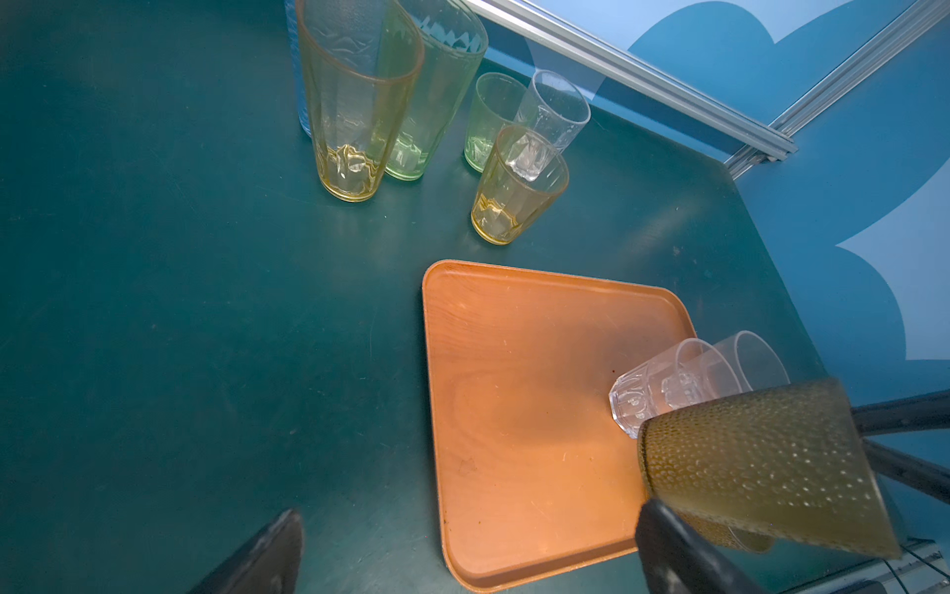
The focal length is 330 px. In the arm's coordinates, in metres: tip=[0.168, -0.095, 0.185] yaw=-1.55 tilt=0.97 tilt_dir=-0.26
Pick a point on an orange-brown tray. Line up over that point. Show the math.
Orange-brown tray: pixel (513, 385)
Spot straight below the gripper: (371, 509)
Error right in the image ≈ 0.122 m
Error up in the image ≈ 0.097 m
Image right, in the arm's axes = (cos(yaw), sin(yaw)) = (cos(-1.55), sin(-1.55)) = (0.021, -1.000)
Image up, in the arm's axes = (-sin(yaw), cos(yaw)) = (1.000, 0.021)
Move = error right × image right + error up × image up = 0.122 × (0.021, -1.000) + 0.097 × (1.000, 0.021) = (0.100, -0.120) m
Goal = tip + move = (0.168, -0.095) + (0.100, -0.120) = (0.268, -0.215) m
Distance to move = √(0.100² + (-0.120)²) = 0.156 m
Already lined up (within 0.02 m)? 0.156 ≥ 0.02, so no
